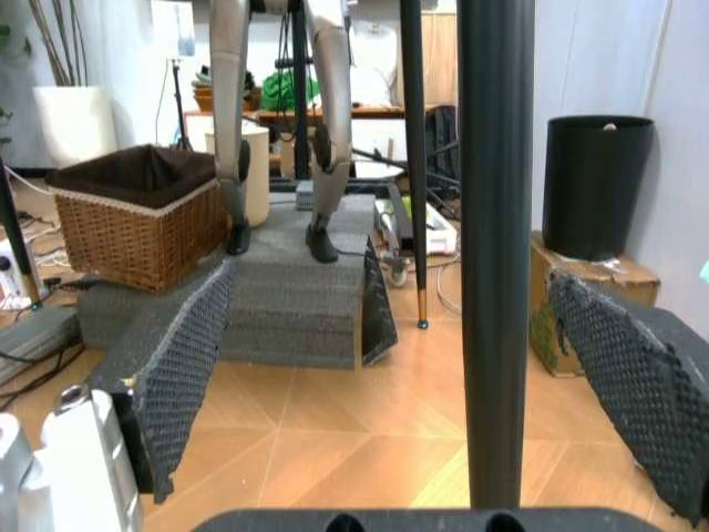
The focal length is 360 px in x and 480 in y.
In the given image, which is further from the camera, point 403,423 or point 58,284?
point 58,284

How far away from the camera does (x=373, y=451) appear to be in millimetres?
687

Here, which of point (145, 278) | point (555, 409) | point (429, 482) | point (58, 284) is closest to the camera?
point (429, 482)

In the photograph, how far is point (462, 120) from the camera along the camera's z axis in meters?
0.238

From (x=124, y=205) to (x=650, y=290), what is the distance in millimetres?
1244

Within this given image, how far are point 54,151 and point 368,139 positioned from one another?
1.926 metres

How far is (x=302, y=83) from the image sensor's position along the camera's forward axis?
1.600m

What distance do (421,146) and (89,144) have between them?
2275 mm

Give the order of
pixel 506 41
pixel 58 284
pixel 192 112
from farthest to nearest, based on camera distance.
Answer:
pixel 192 112 > pixel 58 284 > pixel 506 41

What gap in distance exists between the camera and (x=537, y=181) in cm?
134.0

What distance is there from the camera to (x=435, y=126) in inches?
80.69

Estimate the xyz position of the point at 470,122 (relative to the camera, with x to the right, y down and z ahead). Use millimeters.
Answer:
(78, -70, 233)

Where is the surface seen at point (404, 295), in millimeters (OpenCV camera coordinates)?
(176, 74, 1175)

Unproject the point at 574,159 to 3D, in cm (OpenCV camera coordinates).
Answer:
(51.2, -18.2, 81.2)

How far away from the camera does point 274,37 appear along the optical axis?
2.294 meters

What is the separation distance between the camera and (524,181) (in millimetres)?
239

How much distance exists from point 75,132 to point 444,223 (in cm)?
222.2

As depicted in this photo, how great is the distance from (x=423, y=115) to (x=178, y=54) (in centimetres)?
157.5

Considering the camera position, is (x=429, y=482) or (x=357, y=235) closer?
(x=429, y=482)

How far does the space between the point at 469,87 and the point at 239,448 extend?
65.4 centimetres

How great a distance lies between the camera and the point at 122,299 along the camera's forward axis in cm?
93.0

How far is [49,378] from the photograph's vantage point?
856mm

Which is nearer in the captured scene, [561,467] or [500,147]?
[500,147]
